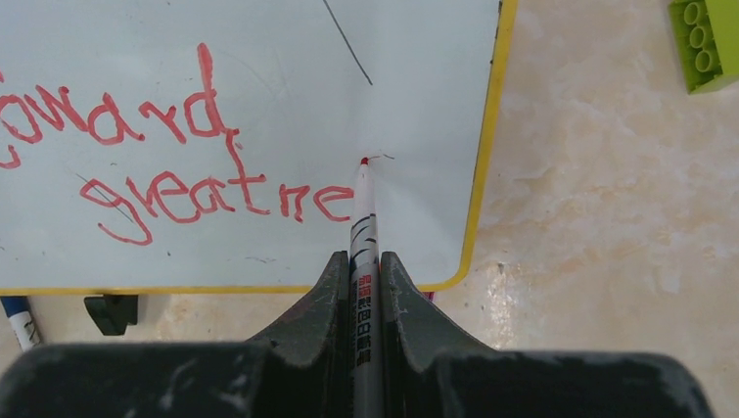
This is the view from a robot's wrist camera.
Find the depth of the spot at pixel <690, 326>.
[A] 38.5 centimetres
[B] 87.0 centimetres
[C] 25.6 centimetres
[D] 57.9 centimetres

[C]

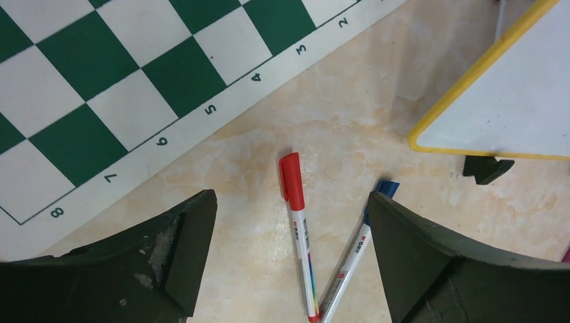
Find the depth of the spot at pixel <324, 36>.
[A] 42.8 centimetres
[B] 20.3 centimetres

[B]

